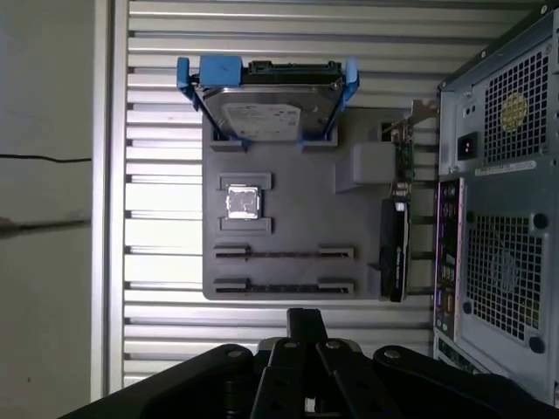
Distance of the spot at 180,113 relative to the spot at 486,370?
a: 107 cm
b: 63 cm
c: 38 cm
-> c
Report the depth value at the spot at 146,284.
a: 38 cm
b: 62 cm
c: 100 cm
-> a
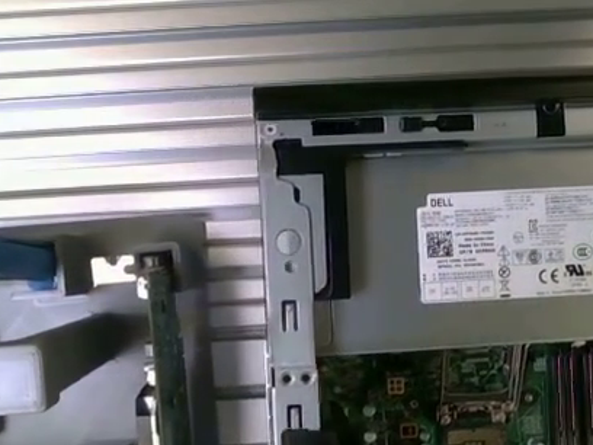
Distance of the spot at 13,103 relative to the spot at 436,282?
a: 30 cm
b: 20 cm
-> a
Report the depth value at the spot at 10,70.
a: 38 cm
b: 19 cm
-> a
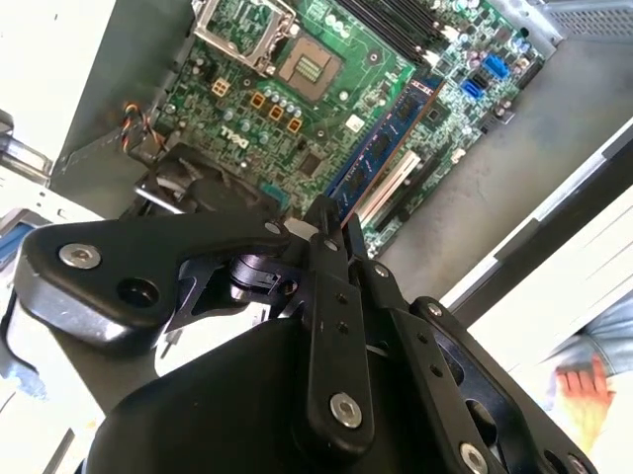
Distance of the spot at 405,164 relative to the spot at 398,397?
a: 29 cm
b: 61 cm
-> a
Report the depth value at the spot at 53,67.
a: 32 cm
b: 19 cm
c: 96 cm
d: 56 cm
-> b
